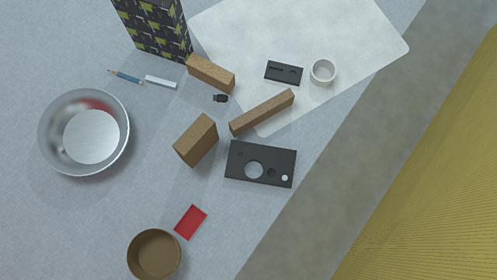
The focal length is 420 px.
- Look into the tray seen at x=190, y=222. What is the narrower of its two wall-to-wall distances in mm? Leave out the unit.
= 35
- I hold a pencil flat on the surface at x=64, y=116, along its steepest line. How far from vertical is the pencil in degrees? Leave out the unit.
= 51
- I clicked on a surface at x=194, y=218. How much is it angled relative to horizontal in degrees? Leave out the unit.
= 1
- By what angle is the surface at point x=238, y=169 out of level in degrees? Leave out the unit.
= 0
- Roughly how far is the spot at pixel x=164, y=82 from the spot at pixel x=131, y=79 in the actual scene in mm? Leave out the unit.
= 78
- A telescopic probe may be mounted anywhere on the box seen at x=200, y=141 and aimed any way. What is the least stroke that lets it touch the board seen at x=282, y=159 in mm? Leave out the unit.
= 26
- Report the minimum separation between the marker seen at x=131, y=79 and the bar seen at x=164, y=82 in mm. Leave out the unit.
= 6
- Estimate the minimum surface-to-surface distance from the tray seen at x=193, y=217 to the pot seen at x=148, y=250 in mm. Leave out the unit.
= 10
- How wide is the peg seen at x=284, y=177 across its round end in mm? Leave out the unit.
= 12
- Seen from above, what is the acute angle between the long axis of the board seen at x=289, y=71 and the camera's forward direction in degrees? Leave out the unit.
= 77
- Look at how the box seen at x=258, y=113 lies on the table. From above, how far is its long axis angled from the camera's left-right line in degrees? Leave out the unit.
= 31
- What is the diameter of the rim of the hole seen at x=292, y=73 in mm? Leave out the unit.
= 16
